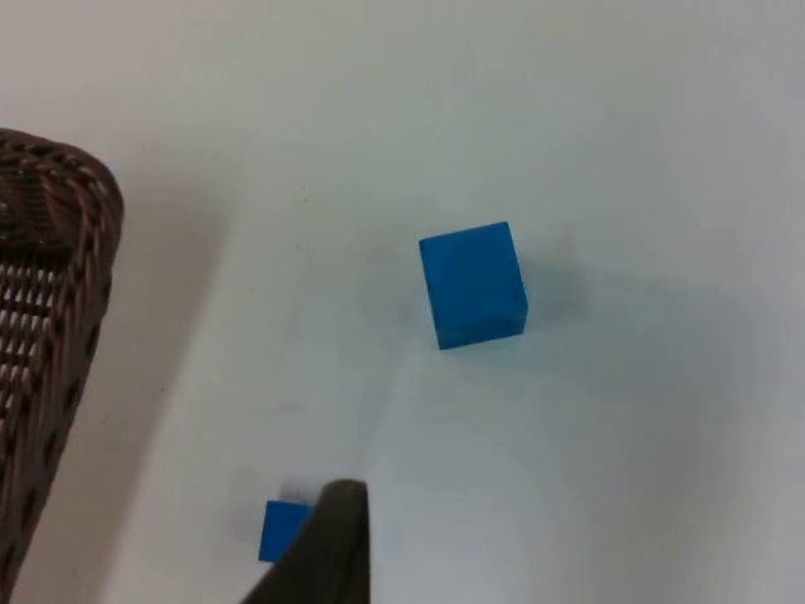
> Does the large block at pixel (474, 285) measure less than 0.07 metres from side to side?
yes
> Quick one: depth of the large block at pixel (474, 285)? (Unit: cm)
Roughly 39.9 centimetres from the viewpoint.
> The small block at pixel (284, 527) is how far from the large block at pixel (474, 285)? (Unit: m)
The distance is about 0.158 metres.
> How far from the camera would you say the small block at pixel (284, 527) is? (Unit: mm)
Looks like 391 millimetres.
